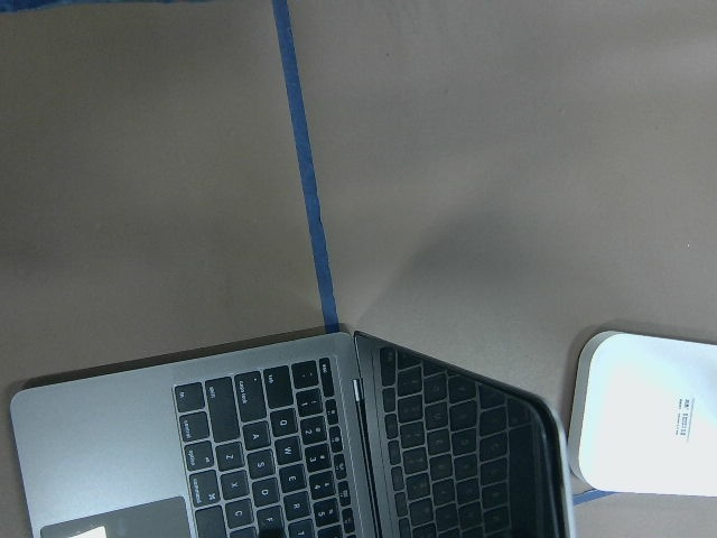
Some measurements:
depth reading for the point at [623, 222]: 41.1 centimetres
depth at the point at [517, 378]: 39.2 centimetres
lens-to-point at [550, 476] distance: 16.3 centimetres
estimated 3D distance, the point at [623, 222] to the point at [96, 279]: 38.5 centimetres
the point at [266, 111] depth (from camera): 34.8 centimetres
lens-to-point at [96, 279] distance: 32.6 centimetres
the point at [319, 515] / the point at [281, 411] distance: 7.6 centimetres
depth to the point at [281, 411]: 34.8 centimetres
